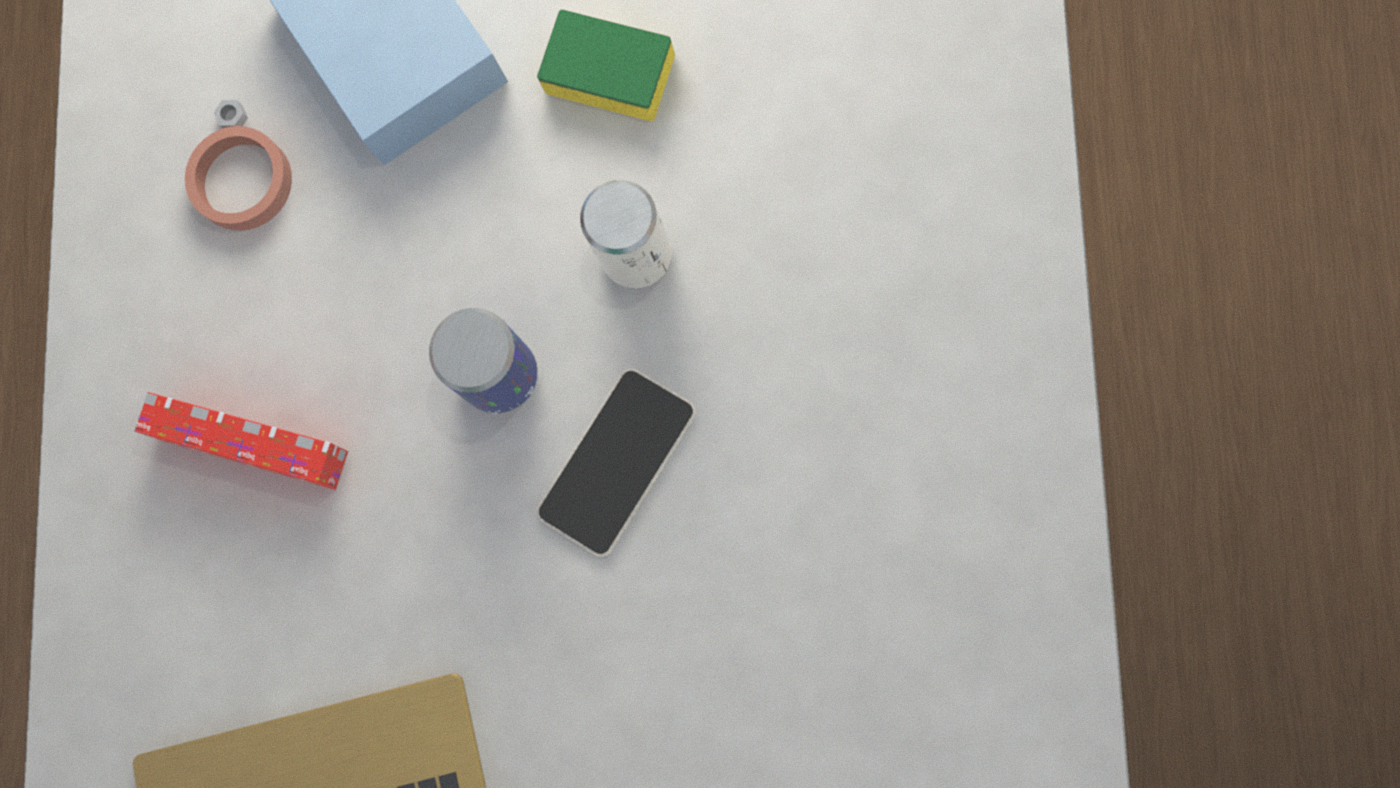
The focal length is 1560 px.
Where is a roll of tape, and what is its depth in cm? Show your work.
Location: (208, 156)
Opposite edges: (201, 141), (275, 215)
Size in pixels = √((275 − 201)² + (215 − 141)²) = 105 px
Real size ≈ 10.3 cm
Distance from the camera = focal length × real size ÷ size in pixels = 1560 × 10.3 ÷ 105 = 153.0 cm
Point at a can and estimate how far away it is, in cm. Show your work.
Location: (483, 360)
Opposite edges: (453, 390), (513, 331)
Size in pixels = √((513 − 453)² + (390 − 331)²) = 84 px
Real size ≈ 7.1 cm
Distance from the camera = focal length × real size ÷ size in pixels = 1560 × 7.1 ÷ 84 = 131.9 cm
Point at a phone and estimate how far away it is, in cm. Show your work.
Location: (616, 462)
Opposite edges: (568, 538), (663, 386)
Size in pixels = √((663 − 568)² + (538 − 386)²) = 179 px
Real size ≈ 16.1 cm
Distance from the camera = focal length × real size ÷ size in pixels = 1560 × 16.1 ÷ 179 = 140.3 cm
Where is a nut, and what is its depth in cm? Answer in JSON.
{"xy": [228, 107], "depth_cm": 149.9}
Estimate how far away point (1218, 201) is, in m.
2.264
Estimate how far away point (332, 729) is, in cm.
137.3
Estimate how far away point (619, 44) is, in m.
1.438
